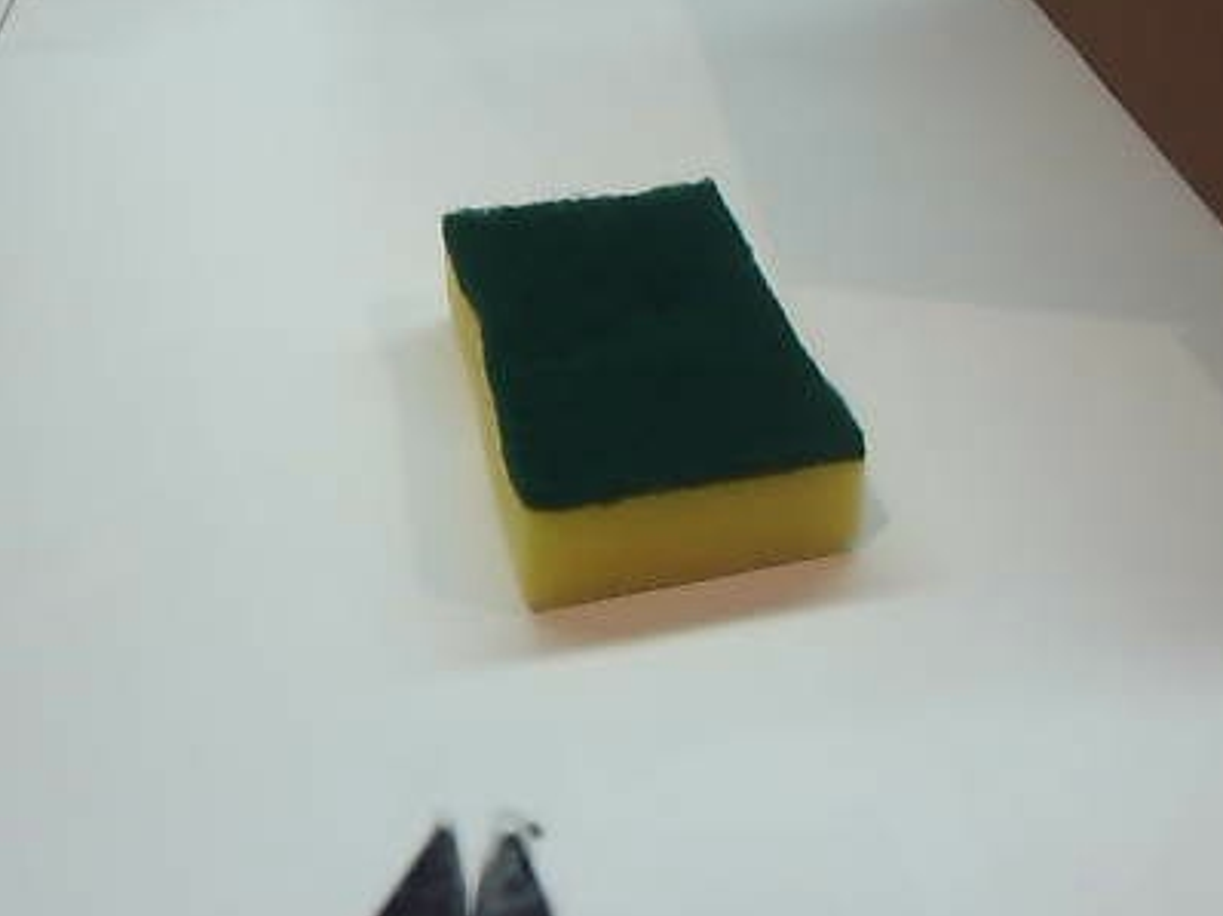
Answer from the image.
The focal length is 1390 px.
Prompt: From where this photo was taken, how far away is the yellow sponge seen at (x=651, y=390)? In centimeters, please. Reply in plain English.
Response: It's 28.2 cm away.

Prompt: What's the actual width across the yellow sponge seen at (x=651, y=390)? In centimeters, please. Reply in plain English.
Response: I'd put it at 6.9 cm.

